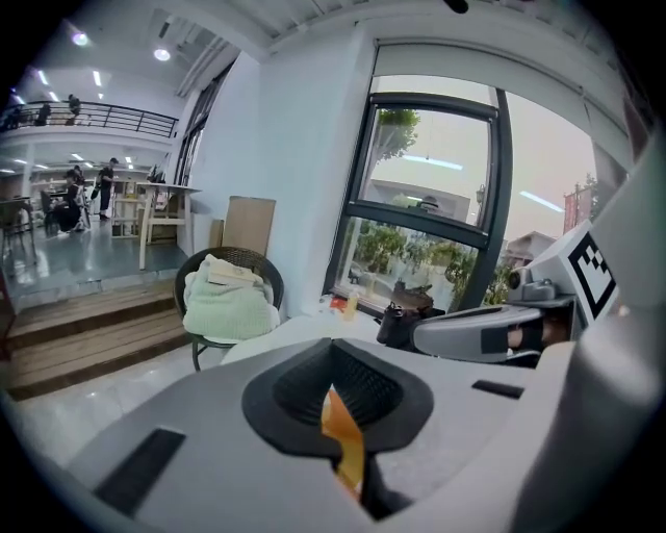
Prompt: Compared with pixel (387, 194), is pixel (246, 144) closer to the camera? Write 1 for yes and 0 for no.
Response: 0

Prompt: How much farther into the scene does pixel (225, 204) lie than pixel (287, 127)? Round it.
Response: 43 cm.

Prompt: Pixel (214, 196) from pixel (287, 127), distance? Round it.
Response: 110 cm.

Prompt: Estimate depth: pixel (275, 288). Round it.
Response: 84 cm.

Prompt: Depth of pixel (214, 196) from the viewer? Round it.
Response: 137 cm.

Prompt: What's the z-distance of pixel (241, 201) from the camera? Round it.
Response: 111 cm.

